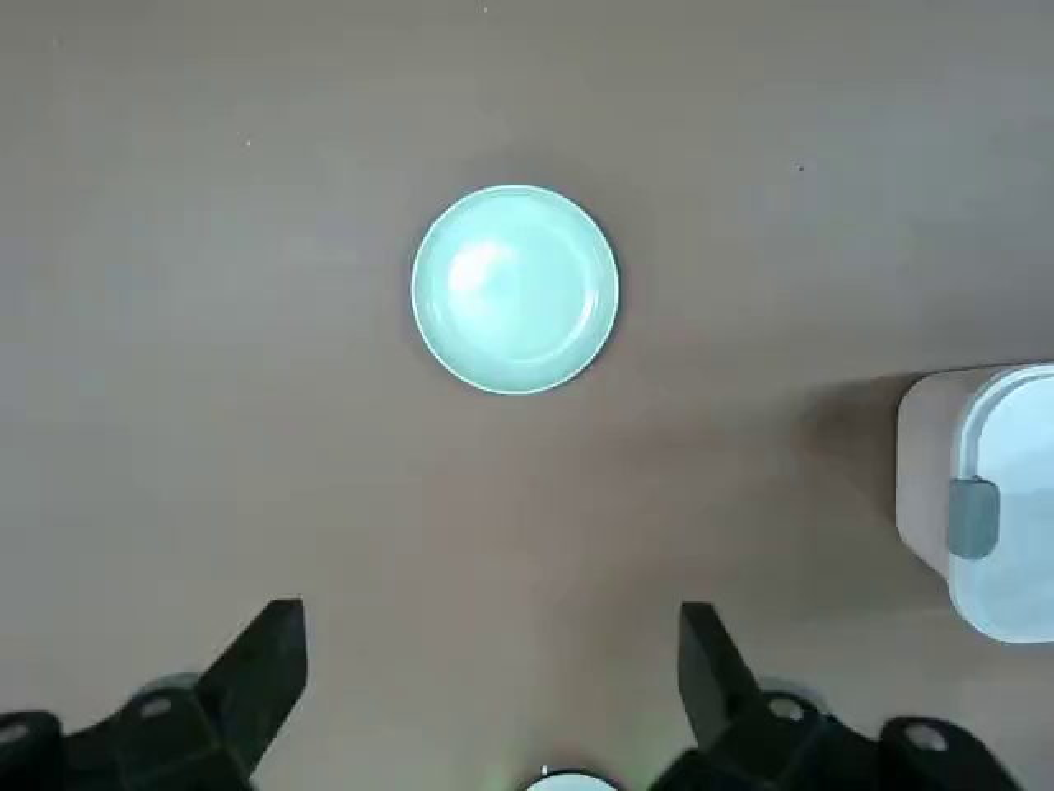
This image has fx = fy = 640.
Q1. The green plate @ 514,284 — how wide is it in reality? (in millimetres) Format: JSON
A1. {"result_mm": 199}

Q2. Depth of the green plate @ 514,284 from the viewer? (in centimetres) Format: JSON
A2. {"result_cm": 63.3}

